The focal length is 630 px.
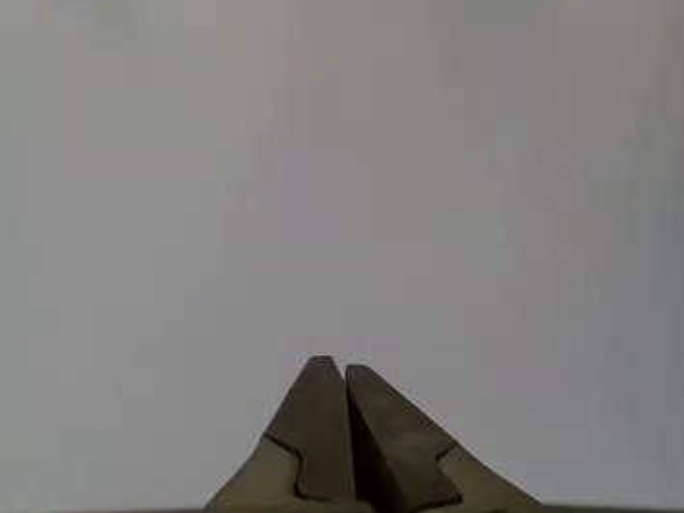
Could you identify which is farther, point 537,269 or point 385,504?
point 537,269

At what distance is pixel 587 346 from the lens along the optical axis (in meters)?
0.252

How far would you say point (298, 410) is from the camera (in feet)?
0.270

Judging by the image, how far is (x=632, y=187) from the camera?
295 millimetres

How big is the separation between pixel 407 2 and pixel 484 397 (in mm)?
251

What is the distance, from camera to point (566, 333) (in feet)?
0.840

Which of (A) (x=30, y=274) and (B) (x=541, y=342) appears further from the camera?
(A) (x=30, y=274)

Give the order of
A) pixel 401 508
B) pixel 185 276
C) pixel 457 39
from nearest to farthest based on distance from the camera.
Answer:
pixel 401 508
pixel 185 276
pixel 457 39

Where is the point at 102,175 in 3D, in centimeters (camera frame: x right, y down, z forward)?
(-13.0, -4.4, 33.1)

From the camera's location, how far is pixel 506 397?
242 millimetres

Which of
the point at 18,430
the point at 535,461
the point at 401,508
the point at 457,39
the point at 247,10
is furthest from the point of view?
the point at 247,10

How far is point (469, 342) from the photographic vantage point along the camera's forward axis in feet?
0.843

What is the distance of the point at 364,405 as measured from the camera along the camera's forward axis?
0.086 meters

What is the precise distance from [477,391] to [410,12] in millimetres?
239

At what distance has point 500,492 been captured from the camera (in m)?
0.064

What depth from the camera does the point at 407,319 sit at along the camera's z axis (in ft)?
0.870

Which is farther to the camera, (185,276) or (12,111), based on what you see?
(12,111)

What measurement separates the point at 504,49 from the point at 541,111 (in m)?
0.051

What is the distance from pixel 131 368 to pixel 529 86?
24.2 cm

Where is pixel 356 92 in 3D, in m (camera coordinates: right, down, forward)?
(0.007, -0.089, 0.347)

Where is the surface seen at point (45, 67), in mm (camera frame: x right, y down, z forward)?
(-190, -122, 390)

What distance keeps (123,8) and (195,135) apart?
14.2cm

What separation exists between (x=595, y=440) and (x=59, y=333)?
0.743 feet
